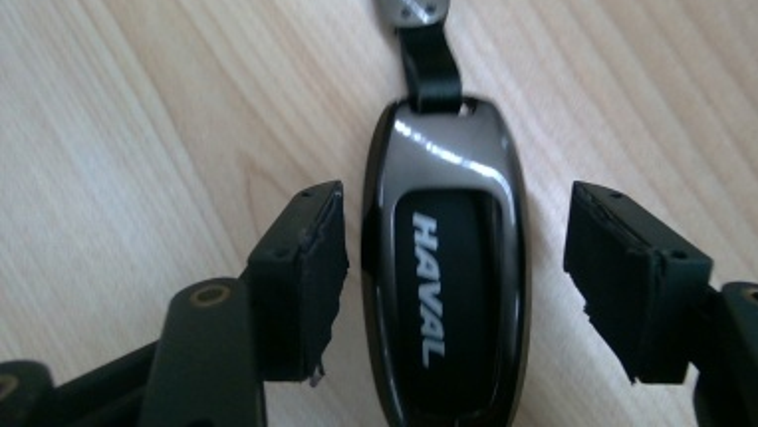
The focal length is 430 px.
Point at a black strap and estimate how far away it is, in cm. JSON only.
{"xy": [433, 80], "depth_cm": 10.4}
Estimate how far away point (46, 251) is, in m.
0.11
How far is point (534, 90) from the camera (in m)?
0.12
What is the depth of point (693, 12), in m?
0.13
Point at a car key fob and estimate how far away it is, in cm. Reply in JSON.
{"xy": [445, 267], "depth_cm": 10.7}
